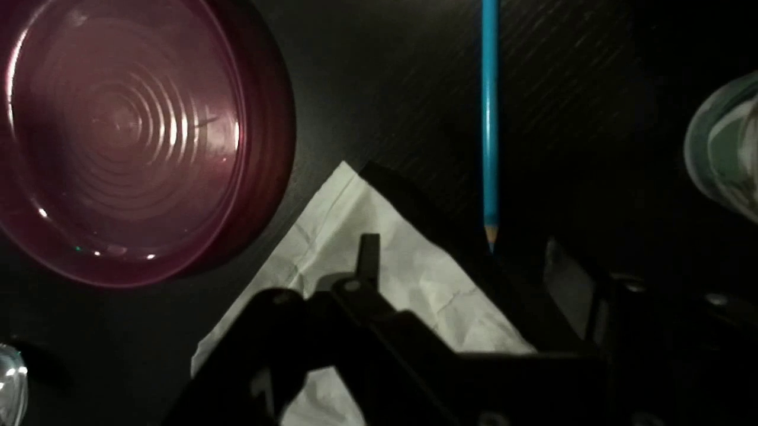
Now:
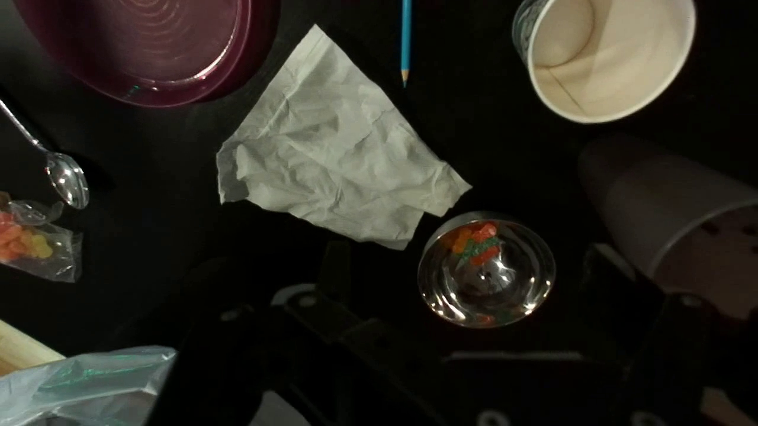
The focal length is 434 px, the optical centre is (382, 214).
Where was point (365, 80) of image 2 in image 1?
[423, 243]
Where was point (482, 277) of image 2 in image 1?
out of view
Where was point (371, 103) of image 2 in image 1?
[434, 280]
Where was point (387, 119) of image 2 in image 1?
[464, 307]
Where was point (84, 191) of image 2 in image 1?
[22, 399]
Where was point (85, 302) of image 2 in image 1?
out of view
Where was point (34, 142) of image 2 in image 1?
out of view
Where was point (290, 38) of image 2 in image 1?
[309, 184]
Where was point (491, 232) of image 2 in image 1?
out of view
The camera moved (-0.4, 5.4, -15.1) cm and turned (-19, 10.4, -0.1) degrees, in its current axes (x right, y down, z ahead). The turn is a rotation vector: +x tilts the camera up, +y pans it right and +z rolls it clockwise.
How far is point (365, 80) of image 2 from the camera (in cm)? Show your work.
In image 1: (423, 243)
Lens distortion: small
With the camera's turn undone = (423, 243) rotated by (19, -10.4, 0.1) degrees = (343, 96)
Shift in x = 343 - 365 = -22 px
Pixels from centre = 343 - 382 = -39 px
Depth = (focal length · move right - pixels from centre · move ahead) / shift = (434 · (-0.4) - (-39) · (-15.1)) / (-22) = (-173.6 - 588.9) / (-22) = -762.5 / (-22) = 34.7 cm
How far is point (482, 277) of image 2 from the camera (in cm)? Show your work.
In image 1: out of view, so can't triangulate
Depth ≈ 42.0 cm
